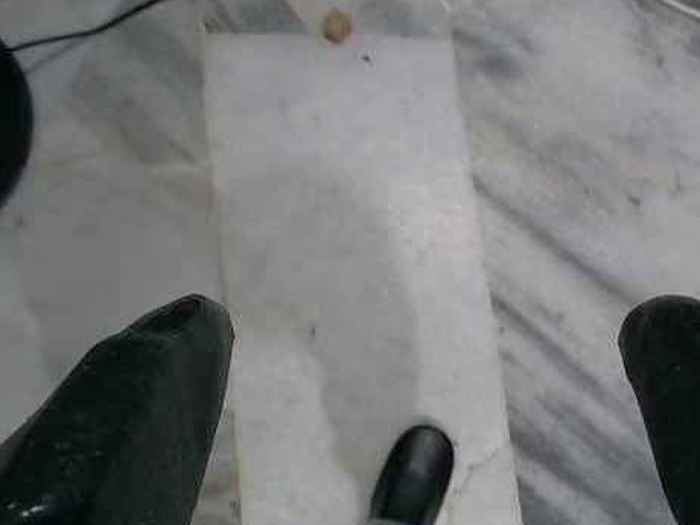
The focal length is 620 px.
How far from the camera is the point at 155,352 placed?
0.075m

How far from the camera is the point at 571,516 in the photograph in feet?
1.962

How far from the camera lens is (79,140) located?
0.731 meters

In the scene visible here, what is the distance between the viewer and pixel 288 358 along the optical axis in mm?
659

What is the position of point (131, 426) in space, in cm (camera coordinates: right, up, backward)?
(-2.3, -1.7, -6.5)

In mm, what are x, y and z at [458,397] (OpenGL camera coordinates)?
(114, -141, -631)

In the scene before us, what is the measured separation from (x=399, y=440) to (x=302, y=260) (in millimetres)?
217

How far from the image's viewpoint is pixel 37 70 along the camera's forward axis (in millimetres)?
754

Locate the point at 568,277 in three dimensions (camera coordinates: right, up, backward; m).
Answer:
(0.231, -0.016, -0.641)

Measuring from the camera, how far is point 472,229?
26.01 inches

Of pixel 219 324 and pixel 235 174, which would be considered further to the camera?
pixel 235 174

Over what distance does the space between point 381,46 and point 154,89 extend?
262mm

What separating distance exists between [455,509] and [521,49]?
501 millimetres

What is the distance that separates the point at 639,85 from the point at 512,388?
1.180 feet

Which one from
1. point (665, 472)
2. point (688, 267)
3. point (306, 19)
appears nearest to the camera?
point (665, 472)

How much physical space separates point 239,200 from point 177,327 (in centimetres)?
62.5

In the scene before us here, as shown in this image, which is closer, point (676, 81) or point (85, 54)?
point (676, 81)

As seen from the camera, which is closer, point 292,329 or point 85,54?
point 292,329

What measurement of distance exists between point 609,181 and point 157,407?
2.178ft

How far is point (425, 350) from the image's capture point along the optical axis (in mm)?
644

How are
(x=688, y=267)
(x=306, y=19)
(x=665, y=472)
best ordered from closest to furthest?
(x=665, y=472) → (x=688, y=267) → (x=306, y=19)

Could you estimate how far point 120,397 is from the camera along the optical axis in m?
0.067

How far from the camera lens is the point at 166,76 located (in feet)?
2.394
